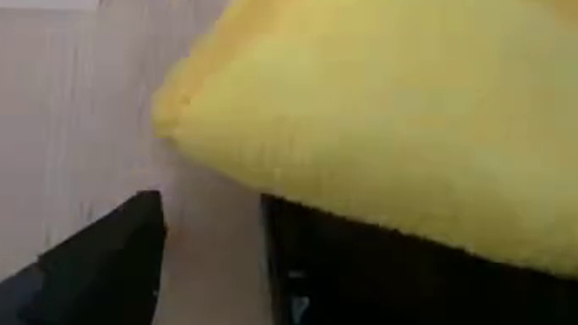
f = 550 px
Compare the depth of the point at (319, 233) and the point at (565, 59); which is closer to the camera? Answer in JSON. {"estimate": "point at (565, 59)"}
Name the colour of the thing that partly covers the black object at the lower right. Yellow
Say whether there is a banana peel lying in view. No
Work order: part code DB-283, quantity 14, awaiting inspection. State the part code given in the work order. DB-283
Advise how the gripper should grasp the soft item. Pinch a fold gently
